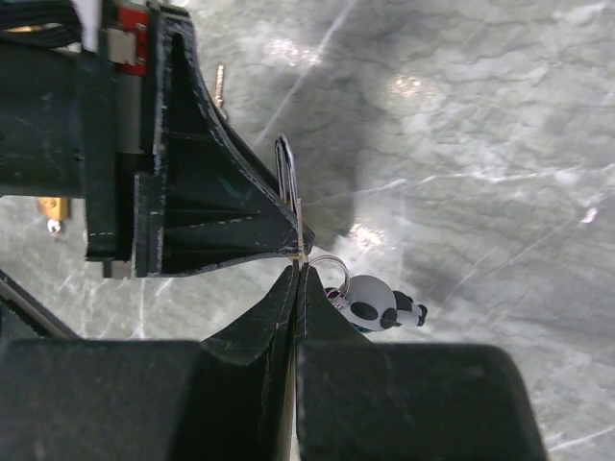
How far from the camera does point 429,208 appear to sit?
0.641 ft

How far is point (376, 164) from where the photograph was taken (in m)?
0.204

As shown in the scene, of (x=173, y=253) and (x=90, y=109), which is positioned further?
(x=173, y=253)

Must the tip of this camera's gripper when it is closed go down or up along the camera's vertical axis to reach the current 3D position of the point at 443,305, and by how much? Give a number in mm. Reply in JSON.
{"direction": "down", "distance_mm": 23}

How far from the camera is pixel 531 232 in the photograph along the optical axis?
0.175 meters

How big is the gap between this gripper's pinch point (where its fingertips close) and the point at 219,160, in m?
0.057

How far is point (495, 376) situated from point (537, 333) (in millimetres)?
180

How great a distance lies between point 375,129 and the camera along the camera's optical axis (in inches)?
7.93

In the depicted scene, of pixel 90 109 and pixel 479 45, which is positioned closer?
pixel 90 109

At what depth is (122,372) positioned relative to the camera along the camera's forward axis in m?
0.032

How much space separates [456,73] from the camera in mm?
178

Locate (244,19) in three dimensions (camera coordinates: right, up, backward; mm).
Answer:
(-42, 126, -227)

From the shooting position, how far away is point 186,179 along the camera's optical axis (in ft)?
0.499

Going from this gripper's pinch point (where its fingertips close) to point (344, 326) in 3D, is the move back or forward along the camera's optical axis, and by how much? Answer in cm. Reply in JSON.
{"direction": "back", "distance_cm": 6.2}

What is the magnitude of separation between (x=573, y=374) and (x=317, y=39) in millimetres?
214

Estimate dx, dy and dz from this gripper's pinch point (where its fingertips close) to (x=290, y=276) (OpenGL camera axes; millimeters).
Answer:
(-3, 2, 19)

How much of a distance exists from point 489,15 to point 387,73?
0.051 meters

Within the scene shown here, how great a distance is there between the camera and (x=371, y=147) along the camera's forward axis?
204 mm

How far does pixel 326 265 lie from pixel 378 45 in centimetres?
12.5

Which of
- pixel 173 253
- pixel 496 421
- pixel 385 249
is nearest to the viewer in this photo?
pixel 496 421

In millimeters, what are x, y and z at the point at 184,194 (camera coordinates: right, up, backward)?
(-54, 14, -156)

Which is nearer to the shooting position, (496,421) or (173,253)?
(496,421)

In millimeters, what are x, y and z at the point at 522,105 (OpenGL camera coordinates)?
(93, 55, -168)

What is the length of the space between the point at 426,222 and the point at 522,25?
0.097 m

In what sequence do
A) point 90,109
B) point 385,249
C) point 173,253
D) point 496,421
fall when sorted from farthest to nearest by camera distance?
point 385,249
point 173,253
point 90,109
point 496,421

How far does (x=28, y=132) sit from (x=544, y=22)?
0.660 ft

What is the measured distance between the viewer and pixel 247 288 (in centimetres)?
26.3
